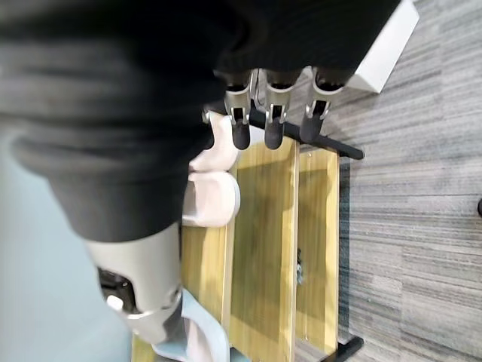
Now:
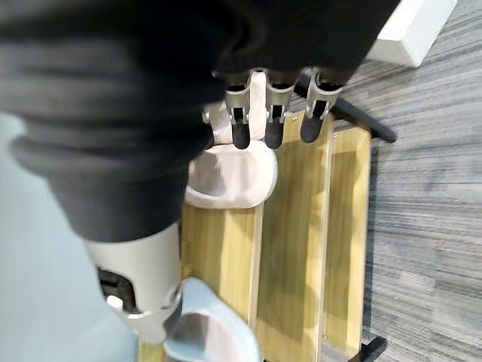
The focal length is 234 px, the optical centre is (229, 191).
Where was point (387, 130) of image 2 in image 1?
[354, 149]
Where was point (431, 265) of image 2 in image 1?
[398, 270]
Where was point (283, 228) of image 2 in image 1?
[261, 240]
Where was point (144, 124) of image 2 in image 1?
on the gripper
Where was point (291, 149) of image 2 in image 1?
[266, 170]
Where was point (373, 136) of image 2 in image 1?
[340, 155]
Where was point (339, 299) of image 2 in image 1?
[317, 303]
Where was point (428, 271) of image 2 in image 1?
[396, 275]
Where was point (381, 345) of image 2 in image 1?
[357, 343]
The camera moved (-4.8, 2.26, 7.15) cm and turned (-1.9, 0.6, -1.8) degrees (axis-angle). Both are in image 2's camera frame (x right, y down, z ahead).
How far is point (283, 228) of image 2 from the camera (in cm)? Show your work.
Match in image 1: (261, 240)
Lens distortion: small
With the camera's turn undone = (261, 240) rotated by (1.9, -0.6, 1.8) degrees = (257, 233)
Shift in x = 257 - 283 = -26 px
Pixels from centre = 257 - 229 = 28 px
Depth = (focal length * move right - pixels from centre * move ahead) / shift = (234 * (-4.8) - 28 * 7.15) / (-26) = (-1123.2 - 200.2) / (-26) = -1323.4 / (-26) = 50.9 cm
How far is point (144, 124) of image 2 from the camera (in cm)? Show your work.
Match in image 1: it moves with the camera, so can't triangulate
Depth: about 4.4 cm
